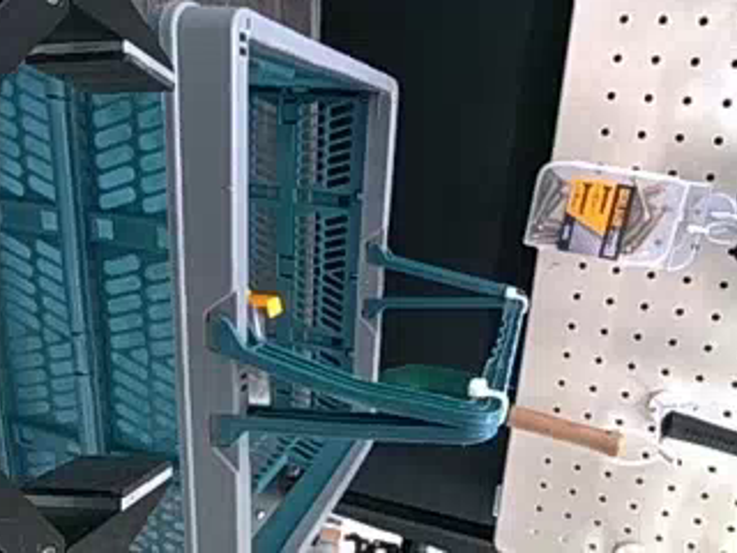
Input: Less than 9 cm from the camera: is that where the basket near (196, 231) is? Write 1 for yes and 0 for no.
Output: 0
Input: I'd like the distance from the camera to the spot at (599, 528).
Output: ~48.4 cm
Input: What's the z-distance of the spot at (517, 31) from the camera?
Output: ~45.4 cm
